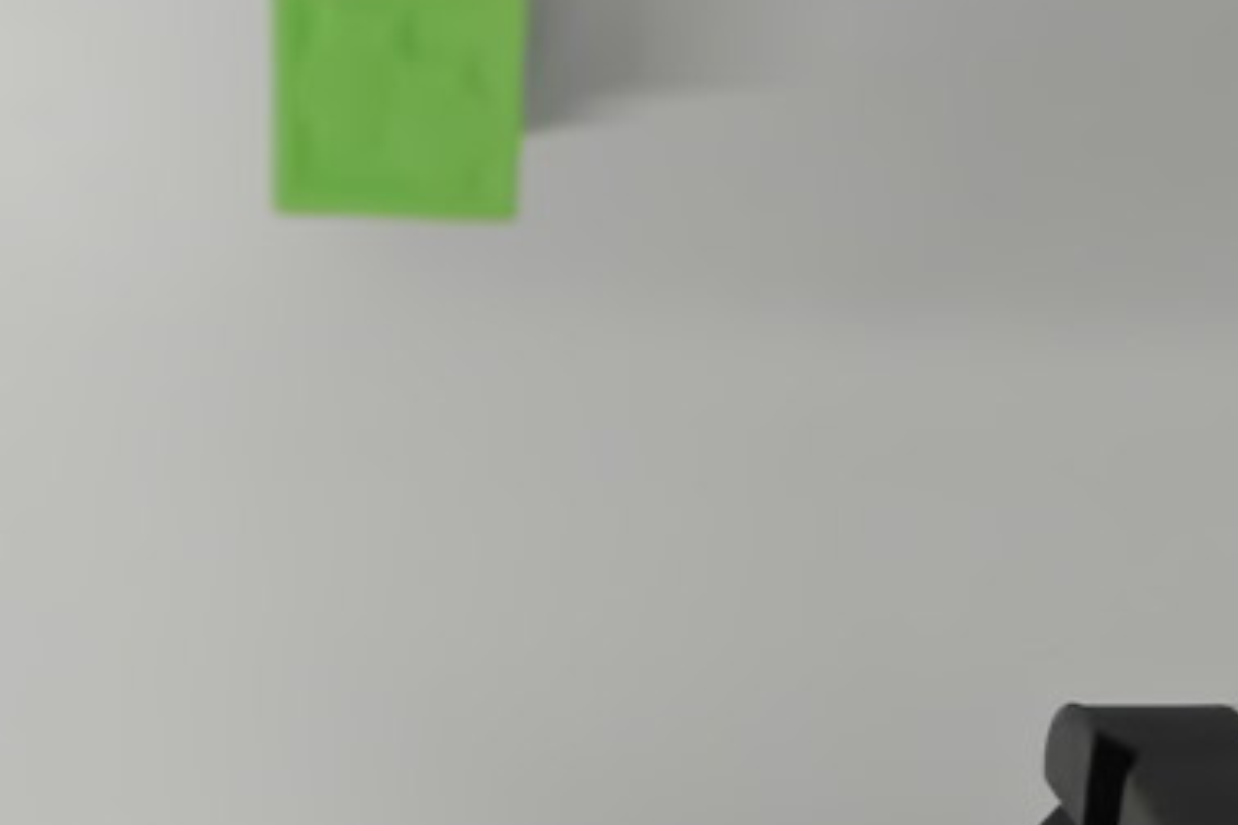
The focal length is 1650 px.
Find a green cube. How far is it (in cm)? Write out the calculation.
Position in the image: (397, 34)
Edge pixels: (276, 80), (522, 80)
Span in the image = 522 - 276 = 246 px
Real span ~ 5.3 cm
Depth = focal length * real span / span in the image = 1650 * 5.3 / 246 = 35.5 cm
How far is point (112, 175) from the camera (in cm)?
46.9
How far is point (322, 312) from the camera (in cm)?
48.0
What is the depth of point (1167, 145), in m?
0.47
